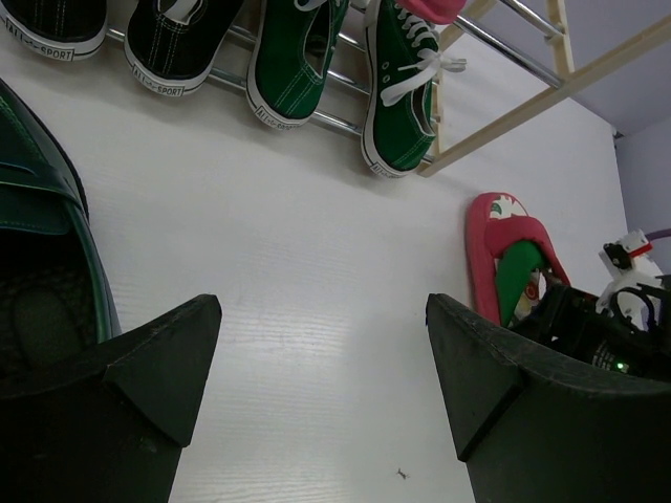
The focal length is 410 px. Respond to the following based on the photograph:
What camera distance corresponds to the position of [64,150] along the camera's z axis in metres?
0.31

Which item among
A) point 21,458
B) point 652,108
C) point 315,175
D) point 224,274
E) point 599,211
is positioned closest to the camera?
point 21,458

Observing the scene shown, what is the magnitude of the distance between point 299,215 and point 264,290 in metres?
0.09

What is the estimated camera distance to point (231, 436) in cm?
32.8

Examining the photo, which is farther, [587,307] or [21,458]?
[587,307]

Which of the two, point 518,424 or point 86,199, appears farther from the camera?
point 86,199

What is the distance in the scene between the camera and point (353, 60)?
0.49 metres

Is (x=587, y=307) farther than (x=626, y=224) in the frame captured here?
No

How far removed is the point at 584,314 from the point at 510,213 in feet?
0.58

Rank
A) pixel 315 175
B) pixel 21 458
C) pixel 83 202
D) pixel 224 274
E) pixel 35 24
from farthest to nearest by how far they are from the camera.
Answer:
pixel 315 175 > pixel 224 274 > pixel 83 202 > pixel 35 24 > pixel 21 458

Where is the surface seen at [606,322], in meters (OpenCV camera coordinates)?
(0.237, 0.057, 0.359)

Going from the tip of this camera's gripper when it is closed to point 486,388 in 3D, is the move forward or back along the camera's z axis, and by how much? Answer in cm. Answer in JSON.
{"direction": "back", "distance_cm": 5.5}

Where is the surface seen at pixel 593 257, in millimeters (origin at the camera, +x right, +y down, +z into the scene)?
(424, 0, 675)

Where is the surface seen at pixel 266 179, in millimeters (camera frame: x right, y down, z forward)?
(-69, -75, 399)

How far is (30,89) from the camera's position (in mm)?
311

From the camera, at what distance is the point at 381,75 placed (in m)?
0.43

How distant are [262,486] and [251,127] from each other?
32.4 cm

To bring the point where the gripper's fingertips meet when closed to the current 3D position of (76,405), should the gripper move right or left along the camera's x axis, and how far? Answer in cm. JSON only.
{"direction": "left", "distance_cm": 4.0}

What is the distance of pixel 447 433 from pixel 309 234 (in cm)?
25.9

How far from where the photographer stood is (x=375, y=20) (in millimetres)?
455

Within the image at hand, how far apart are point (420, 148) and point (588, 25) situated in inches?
18.65

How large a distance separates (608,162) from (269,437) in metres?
0.80

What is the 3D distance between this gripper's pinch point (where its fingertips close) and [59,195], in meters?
0.20

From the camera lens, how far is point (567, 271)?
62.5cm

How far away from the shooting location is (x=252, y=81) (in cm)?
35.7

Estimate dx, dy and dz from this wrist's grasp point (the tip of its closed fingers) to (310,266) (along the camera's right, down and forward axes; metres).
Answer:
(-0.021, -0.007, 0.252)

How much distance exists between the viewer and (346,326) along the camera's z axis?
406 millimetres
